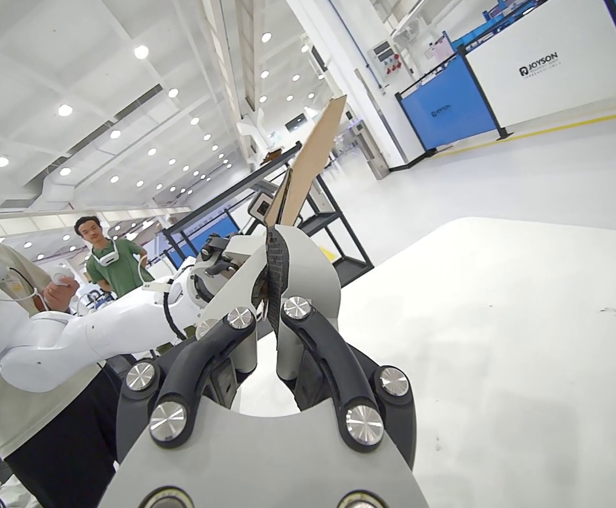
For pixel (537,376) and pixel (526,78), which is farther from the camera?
Pixel (526,78) is deeper.
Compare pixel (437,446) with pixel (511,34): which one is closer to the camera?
Pixel (437,446) is nearer.
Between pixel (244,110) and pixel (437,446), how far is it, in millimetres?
About 6425 millimeters apart.
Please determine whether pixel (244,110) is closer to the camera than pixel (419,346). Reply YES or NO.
NO
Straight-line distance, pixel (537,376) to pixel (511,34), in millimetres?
That's roughly 3463 millimeters.
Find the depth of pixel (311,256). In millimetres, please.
That's 104 millimeters.
